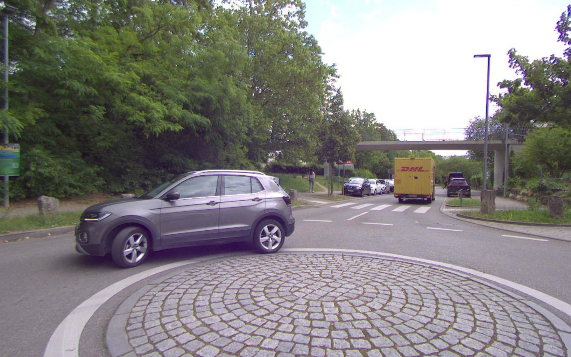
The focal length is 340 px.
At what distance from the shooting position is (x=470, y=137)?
43.4 meters

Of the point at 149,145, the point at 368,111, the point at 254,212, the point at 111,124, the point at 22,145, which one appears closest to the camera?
the point at 254,212

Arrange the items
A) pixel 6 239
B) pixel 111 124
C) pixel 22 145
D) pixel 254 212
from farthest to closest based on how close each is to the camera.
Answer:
pixel 111 124, pixel 22 145, pixel 6 239, pixel 254 212

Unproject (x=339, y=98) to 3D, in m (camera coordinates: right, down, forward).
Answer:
(3.62, -5.22, 23.29)

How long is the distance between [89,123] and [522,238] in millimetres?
17425

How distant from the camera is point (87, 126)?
1374 cm

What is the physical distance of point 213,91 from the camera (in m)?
15.7

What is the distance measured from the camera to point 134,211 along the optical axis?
576cm

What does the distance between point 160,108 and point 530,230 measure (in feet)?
42.7

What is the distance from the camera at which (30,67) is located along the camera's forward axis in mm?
10998

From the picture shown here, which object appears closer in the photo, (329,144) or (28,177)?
(28,177)

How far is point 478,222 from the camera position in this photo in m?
11.6

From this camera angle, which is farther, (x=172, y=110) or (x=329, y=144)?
(x=329, y=144)

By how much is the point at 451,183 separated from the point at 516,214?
20.1 m

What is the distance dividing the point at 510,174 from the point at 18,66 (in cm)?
3934

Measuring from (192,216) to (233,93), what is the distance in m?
10.9

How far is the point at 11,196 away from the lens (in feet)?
37.8

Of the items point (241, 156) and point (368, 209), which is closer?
point (368, 209)

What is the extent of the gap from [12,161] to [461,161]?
70701 mm

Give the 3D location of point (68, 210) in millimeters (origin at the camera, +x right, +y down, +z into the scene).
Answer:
(-6212, 880, 9759)

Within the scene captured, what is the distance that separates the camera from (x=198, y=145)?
19822mm

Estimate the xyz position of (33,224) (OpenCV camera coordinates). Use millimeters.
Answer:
(-6215, 1088, 8413)

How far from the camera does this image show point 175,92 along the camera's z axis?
1438cm
